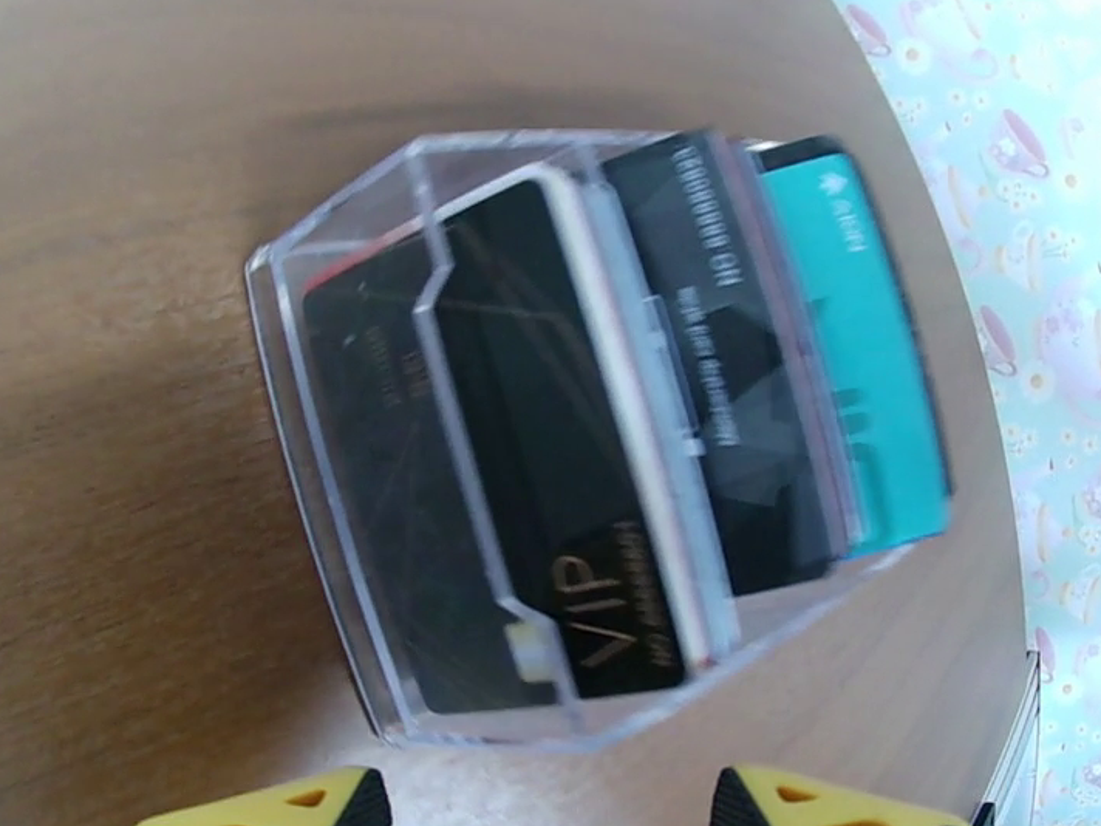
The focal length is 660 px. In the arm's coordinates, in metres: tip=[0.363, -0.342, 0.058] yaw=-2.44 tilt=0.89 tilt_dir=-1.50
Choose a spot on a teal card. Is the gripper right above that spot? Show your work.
Teal card: pixel (869, 350)
Going straight down, the gripper lands at: (474, 749)
Error right in the image ≈ 0.062 m
Error up in the image ≈ 0.078 m
Image right, in the arm's axes = (cos(yaw), sin(yaw)) = (cos(-2.44), sin(-2.44)) = (-0.764, -0.645)
Image up, in the arm's axes = (-sin(yaw), cos(yaw)) = (0.645, -0.764)
Move = error right × image right + error up × image up = 0.062 × (-0.764, -0.645) + 0.078 × (0.645, -0.764) = (0.003, -0.100) m
New position = tip + move = (0.363, -0.342) + (0.003, -0.100) = (0.366, -0.442) m
Distance to move = √(0.003² + (-0.100)²) = 0.100 m
Lined up (within 0.02 m)? 0.100 ≥ 0.02, so no
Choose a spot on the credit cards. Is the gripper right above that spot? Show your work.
Credit cards: pixel (591, 491)
Going straight down, the gripper lands at: (474, 749)
Error right in the image ≈ 0.000 m
Error up in the image ≈ 0.045 m
Image right, in the arm's axes = (cos(yaw), sin(yaw)) = (cos(-2.44), sin(-2.44)) = (-0.764, -0.645)
Image up, in the arm's axes = (-sin(yaw), cos(yaw)) = (0.645, -0.764)
Move = error right × image right + error up × image up = 0.000 × (-0.764, -0.645) + 0.045 × (0.645, -0.764) = (0.029, -0.034) m
New position = tip + move = (0.363, -0.342) + (0.029, -0.034) = (0.392, -0.376) m
Distance to move = √(0.029² + (-0.034)²) = 0.045 m
Lined up (within 0.02 m)? 0.045 ≥ 0.02, so no
